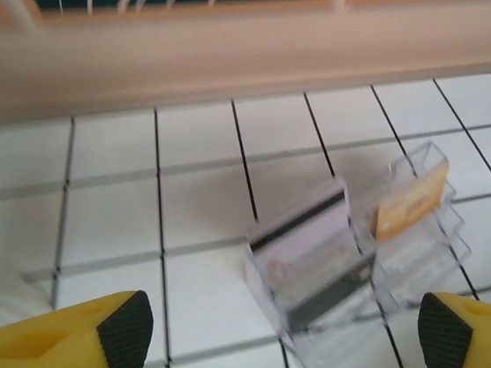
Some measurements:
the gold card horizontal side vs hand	Right.
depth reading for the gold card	30.0 centimeters.
